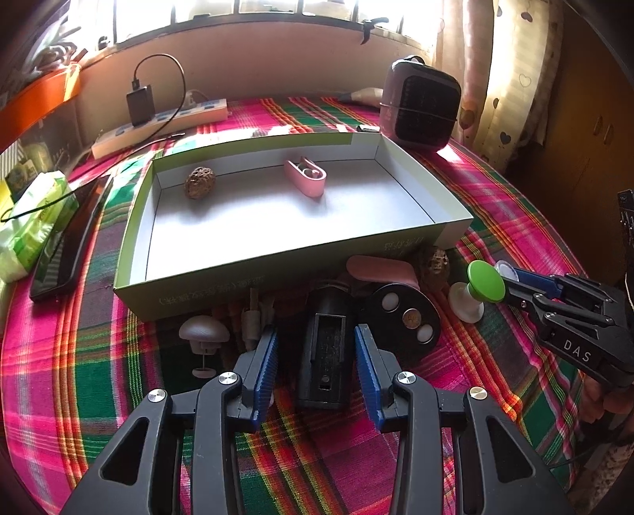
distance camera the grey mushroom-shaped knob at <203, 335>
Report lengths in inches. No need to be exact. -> 4 inches
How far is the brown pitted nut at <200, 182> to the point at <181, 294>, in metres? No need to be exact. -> 0.11 metres
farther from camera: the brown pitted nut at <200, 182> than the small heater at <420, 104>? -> Nope
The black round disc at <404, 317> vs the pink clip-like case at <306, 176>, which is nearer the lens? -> The black round disc
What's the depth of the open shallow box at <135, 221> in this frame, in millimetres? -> 131 millimetres
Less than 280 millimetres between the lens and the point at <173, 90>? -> Nope
